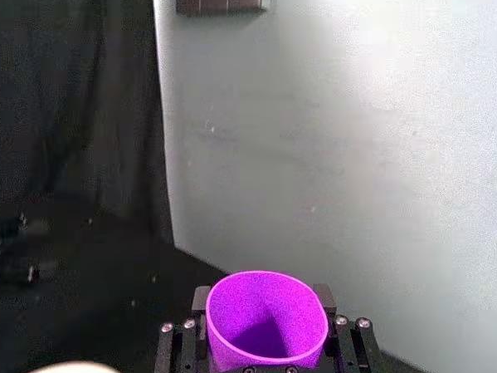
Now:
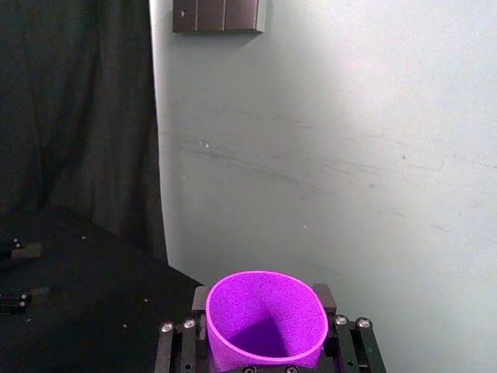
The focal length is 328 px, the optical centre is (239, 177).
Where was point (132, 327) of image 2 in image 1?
[140, 306]
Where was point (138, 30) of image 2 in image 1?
[140, 12]
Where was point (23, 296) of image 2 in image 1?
[31, 270]
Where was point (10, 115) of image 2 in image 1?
[14, 99]
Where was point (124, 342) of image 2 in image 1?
[133, 319]
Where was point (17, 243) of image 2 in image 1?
[23, 220]
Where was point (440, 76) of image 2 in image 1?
[453, 47]
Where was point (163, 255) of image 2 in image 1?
[170, 240]
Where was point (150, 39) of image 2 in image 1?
[153, 21]
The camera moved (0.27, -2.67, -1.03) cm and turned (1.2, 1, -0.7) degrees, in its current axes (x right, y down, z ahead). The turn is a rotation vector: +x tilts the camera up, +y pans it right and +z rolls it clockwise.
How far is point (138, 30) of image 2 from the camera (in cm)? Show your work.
Match in image 1: (140, 12)
Lens distortion: small
Corrected for the turn = (140, 12) rotated by (-1.2, -1, 0.7) degrees = (137, 18)
Parallax in y = 18 − 30 = -12 px
Pixels from centre = 18 − 177 = -159 px
Depth = (focal length × move down − pixels from centre × move ahead) / parallax = (328 × (-2.67) − (-159) × (-1.03)) / (-12) = (-875.76 − 163.77) / (-12) = -1039.53 / (-12) = 86.6 cm
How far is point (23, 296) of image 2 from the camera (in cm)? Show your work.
Match in image 1: (31, 270)
Lens distortion: small
Corrected for the turn = (31, 270) rotated by (-1.2, -1, 0.7) degrees = (20, 276)
Parallax in y = 276 − 296 = -20 px
Pixels from centre = 276 − 177 = 99 px
Depth = (focal length × move down − pixels from centre × move ahead) / parallax = (328 × (-2.67) − 99 × (-1.03)) / (-20) = (-875.76 − (-101.97)) / (-20) = -773.79 / (-20) = 38.7 cm
